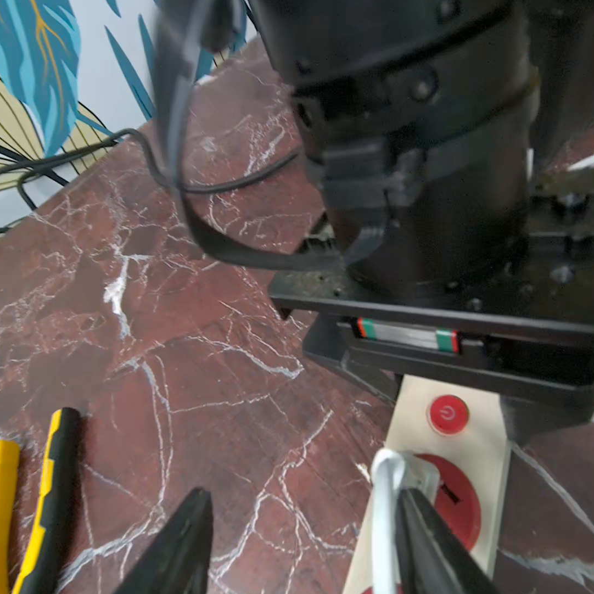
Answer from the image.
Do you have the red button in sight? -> Yep.
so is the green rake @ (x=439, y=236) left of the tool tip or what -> No green rake in this image.
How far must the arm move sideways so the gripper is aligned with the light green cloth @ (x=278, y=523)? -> Not visible.
